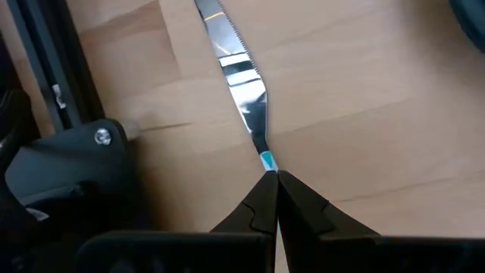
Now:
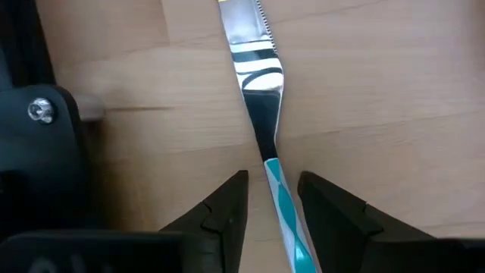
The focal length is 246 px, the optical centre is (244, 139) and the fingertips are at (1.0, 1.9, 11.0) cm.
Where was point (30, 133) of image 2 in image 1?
[97, 153]
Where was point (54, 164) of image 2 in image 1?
[114, 172]
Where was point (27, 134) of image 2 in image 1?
[96, 154]
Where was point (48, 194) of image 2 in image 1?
[112, 192]
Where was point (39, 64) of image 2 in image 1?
[94, 105]
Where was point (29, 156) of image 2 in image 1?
[98, 169]
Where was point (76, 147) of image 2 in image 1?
[127, 160]
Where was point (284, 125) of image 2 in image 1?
[272, 125]
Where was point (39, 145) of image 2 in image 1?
[103, 160]
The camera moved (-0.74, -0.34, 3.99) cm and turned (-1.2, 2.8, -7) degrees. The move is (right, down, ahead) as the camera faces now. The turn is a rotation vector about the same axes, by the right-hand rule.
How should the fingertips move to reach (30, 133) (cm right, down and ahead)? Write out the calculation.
Match in image 1: (97, 153)
Lens distortion: small
Without the rotation = (97, 153) rotated by (1.2, -2.8, 7) degrees = (80, 129)
Parallax in x = 80 − 30 = 50 px
Pixels from centre = 80 − 244 = -164 px
Depth = (focal length × move right − pixels from centre × move ahead) ÷ parallax = (246 × (-0.74) − (-164) × 3.99) ÷ 50 = (-182.04 − (-654.36)) ÷ 50 = 472.32 ÷ 50 = 9.4 cm
Right of the camera = (x − centre x) × depth ÷ focal length = (30 − 244) × 9.4 ÷ 246 = -8.2 cm
Down from the camera = (y − centre y) × depth ÷ focal length = (133 − 139) × 9.4 ÷ 246 = -0.2 cm
Offset = (right, down, depth) − fingertips = (-8.2, -0.2, 9.4) − (1.0, 1.9, 11.0) = (-9.2, -2.1, -1.6) cm
Between the fingers? no
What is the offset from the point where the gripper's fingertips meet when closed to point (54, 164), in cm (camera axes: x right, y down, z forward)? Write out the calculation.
Match in image 1: (114, 172)
Lens distortion: small
Without the rotation = (114, 172) rotated by (1.2, -2.8, 7) degrees = (96, 150)
Parallax in x = 96 − 54 = 42 px
Pixels from centre = 96 − 244 = -148 px
Depth = (focal length × move right − pixels from centre × move ahead) ÷ parallax = (246 × (-0.74) − (-148) × 3.99) ÷ 42 = (-182.04 − (-590.52)) ÷ 42 = 408.48 ÷ 42 = 9.7 cm
Right of the camera = (x − centre x) × depth ÷ focal length = (54 − 244) × 9.7 ÷ 246 = -7.5 cm
Down from the camera = (y − centre y) × depth ÷ focal length = (164 − 139) × 9.7 ÷ 246 = 1.0 cm
Offset = (right, down, depth) − fingertips = (-7.5, 1.0, 9.7) − (1.0, 1.9, 11.0) = (-8.5, -0.9, -1.3) cm
Between the fingers? no
